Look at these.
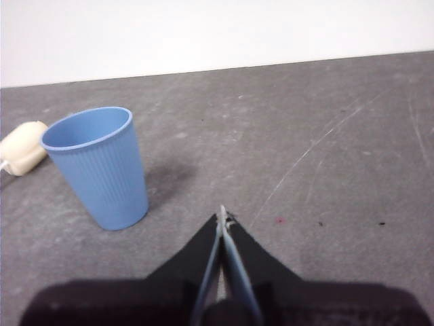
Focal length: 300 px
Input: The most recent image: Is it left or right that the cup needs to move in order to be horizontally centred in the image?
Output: Right
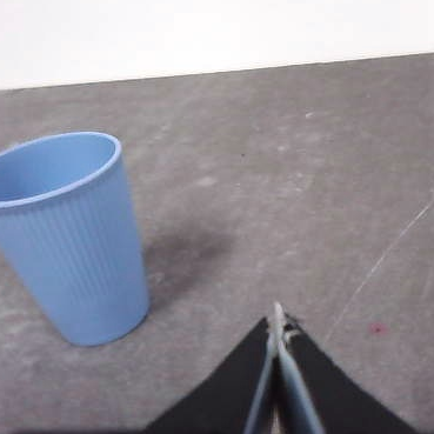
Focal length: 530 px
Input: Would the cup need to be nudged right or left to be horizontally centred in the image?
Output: Right
